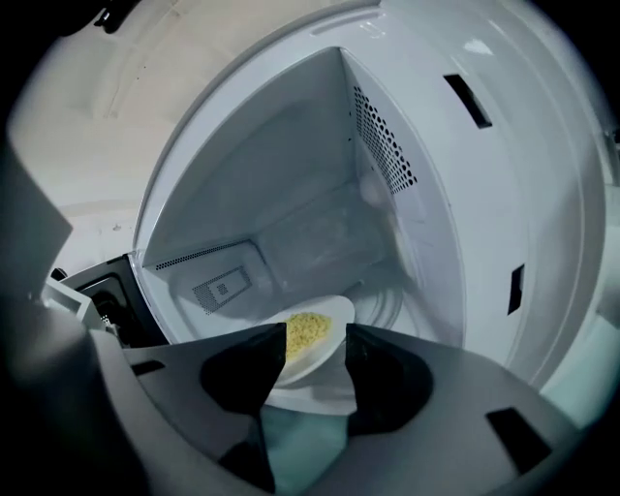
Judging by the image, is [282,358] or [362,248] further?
[362,248]

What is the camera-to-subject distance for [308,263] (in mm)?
359

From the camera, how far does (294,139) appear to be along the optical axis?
0.287 feet

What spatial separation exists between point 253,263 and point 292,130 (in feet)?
1.075

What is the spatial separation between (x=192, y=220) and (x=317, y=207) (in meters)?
0.240

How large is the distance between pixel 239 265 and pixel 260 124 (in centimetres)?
32.3

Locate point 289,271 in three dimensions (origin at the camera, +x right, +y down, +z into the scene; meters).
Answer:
(-0.059, 0.056, 0.379)

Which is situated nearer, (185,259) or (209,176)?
(209,176)

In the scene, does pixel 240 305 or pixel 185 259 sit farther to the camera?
pixel 240 305

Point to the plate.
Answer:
(312, 341)

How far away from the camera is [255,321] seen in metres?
0.264

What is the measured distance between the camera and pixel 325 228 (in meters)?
0.323

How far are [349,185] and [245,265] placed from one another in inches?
11.81

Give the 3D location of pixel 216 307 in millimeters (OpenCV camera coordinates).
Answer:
(-181, 108, 239)

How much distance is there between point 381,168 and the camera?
84mm

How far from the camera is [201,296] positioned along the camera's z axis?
220mm

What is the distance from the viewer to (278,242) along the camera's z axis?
1.198ft

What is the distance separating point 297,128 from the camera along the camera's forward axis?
0.251 feet
